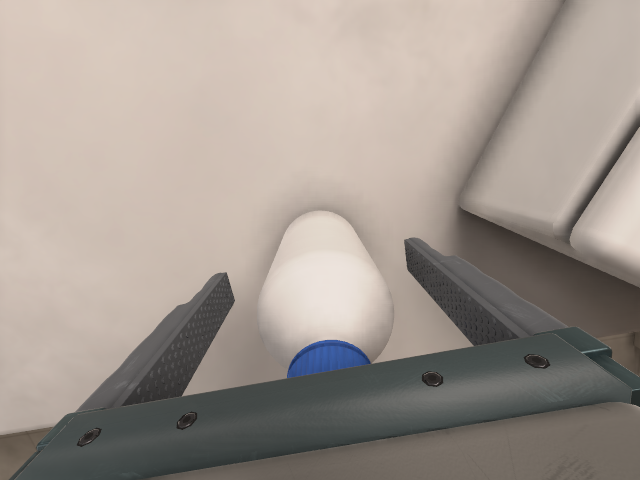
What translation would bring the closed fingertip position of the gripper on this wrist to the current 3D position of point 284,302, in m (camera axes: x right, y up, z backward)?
(-0.015, -0.007, 0.073)

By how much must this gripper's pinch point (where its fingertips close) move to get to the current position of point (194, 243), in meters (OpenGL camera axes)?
(-0.124, 0.019, -0.076)

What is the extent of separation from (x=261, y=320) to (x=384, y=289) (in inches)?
2.55

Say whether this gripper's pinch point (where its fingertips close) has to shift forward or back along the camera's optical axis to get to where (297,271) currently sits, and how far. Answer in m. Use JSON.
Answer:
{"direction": "back", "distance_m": 0.068}

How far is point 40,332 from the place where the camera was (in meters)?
0.30

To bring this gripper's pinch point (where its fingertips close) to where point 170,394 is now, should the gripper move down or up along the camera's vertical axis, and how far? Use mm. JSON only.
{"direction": "down", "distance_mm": 41}

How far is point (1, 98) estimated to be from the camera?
246 mm

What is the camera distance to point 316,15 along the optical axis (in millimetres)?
235

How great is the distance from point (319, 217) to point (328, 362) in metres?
0.15

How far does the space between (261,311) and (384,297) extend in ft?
0.21

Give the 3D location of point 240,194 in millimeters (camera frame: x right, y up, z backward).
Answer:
(-76, 44, -272)

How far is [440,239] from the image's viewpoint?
11.33 inches

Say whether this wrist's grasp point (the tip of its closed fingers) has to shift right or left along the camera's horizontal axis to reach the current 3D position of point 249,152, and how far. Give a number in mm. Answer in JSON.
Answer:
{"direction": "left", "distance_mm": 63}

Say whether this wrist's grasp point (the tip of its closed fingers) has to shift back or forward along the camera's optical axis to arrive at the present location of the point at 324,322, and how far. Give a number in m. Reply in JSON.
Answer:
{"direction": "back", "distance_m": 0.086}

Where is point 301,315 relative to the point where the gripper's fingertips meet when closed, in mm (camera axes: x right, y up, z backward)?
(-6, -11, 81)

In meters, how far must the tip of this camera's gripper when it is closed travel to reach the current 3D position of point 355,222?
0.09

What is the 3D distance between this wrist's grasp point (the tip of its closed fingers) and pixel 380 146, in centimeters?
13.6

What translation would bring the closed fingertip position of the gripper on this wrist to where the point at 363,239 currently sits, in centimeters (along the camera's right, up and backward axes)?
(4.6, 2.3, -7.9)

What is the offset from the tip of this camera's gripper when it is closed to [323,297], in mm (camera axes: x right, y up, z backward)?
(3, -3, 79)

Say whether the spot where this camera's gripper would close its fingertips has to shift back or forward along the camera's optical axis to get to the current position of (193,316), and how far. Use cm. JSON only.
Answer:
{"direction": "back", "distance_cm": 5.9}
